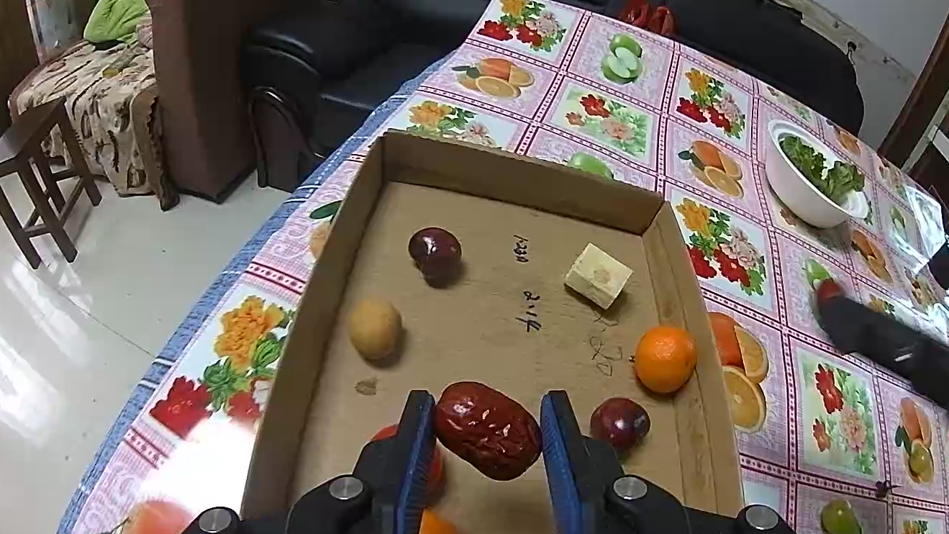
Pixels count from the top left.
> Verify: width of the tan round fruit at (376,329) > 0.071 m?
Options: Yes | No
No
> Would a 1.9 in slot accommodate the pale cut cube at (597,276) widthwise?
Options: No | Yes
Yes
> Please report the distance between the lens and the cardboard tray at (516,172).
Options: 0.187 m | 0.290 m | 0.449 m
0.290 m
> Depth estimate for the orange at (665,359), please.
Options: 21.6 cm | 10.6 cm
21.6 cm
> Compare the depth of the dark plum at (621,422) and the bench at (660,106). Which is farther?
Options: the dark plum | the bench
the bench
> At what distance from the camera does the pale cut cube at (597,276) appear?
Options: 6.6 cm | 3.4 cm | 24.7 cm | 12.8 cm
24.7 cm
